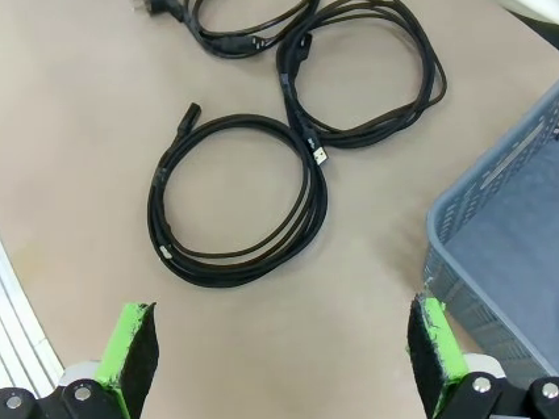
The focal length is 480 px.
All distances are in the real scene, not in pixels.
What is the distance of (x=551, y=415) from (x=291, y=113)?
0.390m

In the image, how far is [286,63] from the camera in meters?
0.460

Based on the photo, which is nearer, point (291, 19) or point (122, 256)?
point (122, 256)

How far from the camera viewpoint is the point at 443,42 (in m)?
0.462

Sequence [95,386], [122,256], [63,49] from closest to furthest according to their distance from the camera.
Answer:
[95,386] < [122,256] < [63,49]

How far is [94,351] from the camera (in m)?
0.411

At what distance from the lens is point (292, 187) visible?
0.433 meters

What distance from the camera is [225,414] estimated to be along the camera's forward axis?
0.375m

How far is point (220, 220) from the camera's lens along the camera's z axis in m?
0.434

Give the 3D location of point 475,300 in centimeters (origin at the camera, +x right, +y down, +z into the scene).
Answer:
(12.1, 5.8, 27.5)

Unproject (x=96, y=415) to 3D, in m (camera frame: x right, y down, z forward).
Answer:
(-0.038, 0.043, 0.088)

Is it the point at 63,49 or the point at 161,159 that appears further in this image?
the point at 63,49

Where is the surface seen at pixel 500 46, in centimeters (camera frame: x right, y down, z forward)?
(23.7, -17.2, 45.0)

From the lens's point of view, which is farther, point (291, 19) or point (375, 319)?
point (291, 19)

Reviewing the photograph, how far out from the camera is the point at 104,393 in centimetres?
9.5

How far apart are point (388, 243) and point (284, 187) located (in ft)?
0.352

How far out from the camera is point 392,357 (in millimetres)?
370

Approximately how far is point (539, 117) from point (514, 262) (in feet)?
0.433

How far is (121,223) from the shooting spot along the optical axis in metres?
0.449

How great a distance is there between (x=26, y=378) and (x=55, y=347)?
0.215m

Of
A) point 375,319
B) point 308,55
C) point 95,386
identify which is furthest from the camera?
point 308,55

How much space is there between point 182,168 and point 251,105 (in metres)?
0.094

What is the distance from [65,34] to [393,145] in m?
0.446
